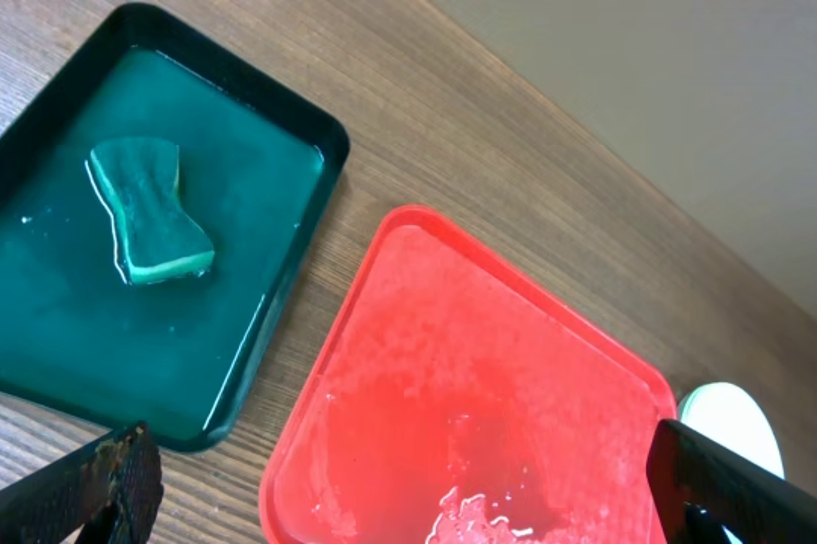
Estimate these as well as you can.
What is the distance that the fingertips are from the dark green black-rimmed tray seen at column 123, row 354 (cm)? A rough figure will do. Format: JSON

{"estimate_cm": 28}

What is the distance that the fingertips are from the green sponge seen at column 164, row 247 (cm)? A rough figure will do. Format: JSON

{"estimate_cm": 27}

